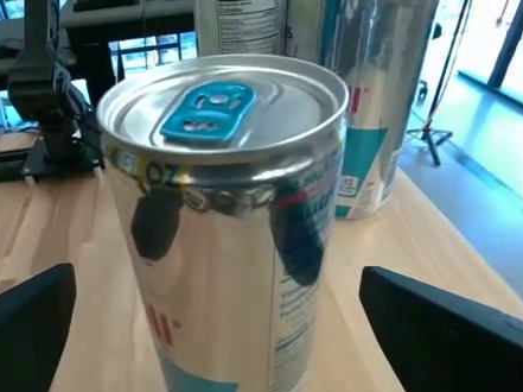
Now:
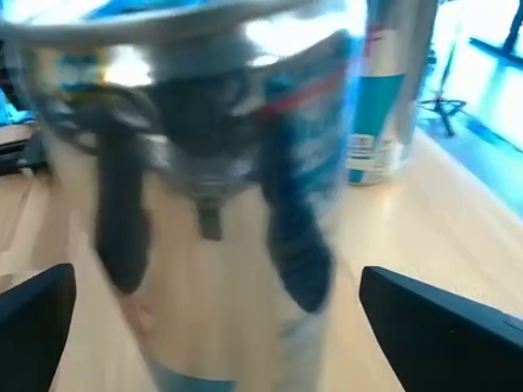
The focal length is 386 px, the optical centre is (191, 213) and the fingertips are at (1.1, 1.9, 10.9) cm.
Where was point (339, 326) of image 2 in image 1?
[321, 345]
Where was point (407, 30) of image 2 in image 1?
[392, 91]
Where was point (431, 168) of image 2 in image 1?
[409, 207]
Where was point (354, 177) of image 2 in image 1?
[341, 212]
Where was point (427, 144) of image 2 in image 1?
[407, 184]
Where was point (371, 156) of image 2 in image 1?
[357, 195]
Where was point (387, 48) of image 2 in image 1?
[373, 102]
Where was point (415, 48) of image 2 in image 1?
[399, 106]
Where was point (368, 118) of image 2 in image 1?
[354, 162]
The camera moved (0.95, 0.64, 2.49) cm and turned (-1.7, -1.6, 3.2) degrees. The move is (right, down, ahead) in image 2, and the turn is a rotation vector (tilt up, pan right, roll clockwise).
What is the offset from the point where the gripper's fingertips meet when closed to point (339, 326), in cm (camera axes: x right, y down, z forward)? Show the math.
Match in image 1: (321, 345)
Lens distortion: small
Without the rotation = (321, 345) rotated by (1.7, 1.6, -3.2) degrees = (339, 326)
Shift in x = 339 - 339 = 0 px, too small to triangulate
Depth by eye: about 15.7 cm
Right of the camera = (x - centre x) * depth / focal length = (339 - 191) * 15.7 / 386 = 6.0 cm
Down from the camera = (y - centre y) * depth / focal length = (326 - 213) * 15.7 / 386 = 4.6 cm
From the fingertips = (right, down, depth) - fingertips = (6.0, 4.6, 15.7) - (1.1, 1.9, 10.9) = (4.9, 2.7, 4.8) cm
If I closed now, would that point be between the fingertips? no
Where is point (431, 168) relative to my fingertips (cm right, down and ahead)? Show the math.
Match in image 1: (409, 207)
Lens distortion: small
Without the rotation = (409, 207) rotated by (1.7, 1.6, -3.2) degrees = (423, 183)
Shift in y = 183 - 168 = 15 px
Pixels from centre = 183 - 213 = -30 px
Depth = (focal length * move down - pixels from centre * move ahead) / shift = (386 * 0.64 - (-30) * 2.49) / 15 = (247.04 - (-74.7)) / 15 = 321.74 / 15 = 21.4 cm
Right of the camera = (x - centre x) * depth / focal length = (431 - 191) * 21.4 / 386 = 13.3 cm
Down from the camera = (y - centre y) * depth / focal length = (168 - 213) * 21.4 / 386 = -2.5 cm
From the fingertips = (right, down, depth) - fingertips = (13.3, -2.5, 21.4) - (1.1, 1.9, 10.9) = (12.2, -4.4, 10.5) cm
If I closed now, would that point be between the fingertips? no
